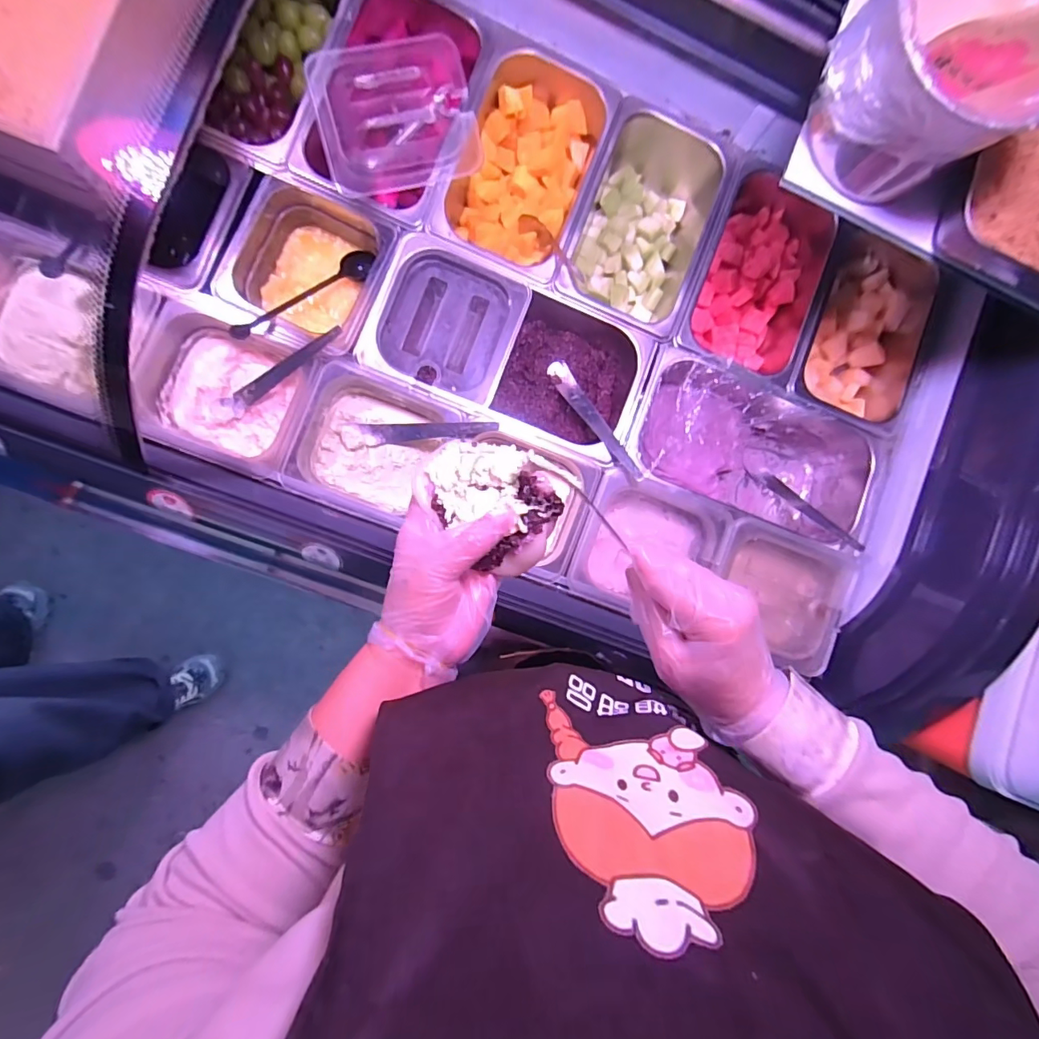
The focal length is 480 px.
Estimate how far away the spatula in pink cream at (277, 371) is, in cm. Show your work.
Edges: (230, 408), (340, 329)
True span ≈ 15.6 cm
Span in the image = sqrt((340 - 230)^2 + (408 - 329)^2) = 135 px
Depth = focal length * true span / span in the image = 480 * 15.6 / 135 = 55.5 cm
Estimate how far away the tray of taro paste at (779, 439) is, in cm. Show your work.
Edges: (648, 400), (868, 489)
True span ≈ 32.6 cm
Span in the image = sqrt((868 - 648)^2 + (489 - 400)^2) = 237 px
Depth = focal length * true span / span in the image = 480 * 32.6 / 237 = 66.0 cm
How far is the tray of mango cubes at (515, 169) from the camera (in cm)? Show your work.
Edges: (561, 66), (504, 260)
True span ≈ 25.7 cm
Span in the image = sqrt((561 - 504)^2 + (260 - 66)^2) = 202 px
Depth = focal length * true span / span in the image = 480 * 25.7 / 202 = 61.1 cm
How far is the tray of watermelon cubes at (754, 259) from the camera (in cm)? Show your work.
Edges: (778, 175), (710, 354)
True span ≈ 25.7 cm
Span in the image = sqrt((778 - 710)^2 + (354 - 175)^2) = 191 px
Depth = focal length * true span / span in the image = 480 * 25.7 / 191 = 64.6 cm
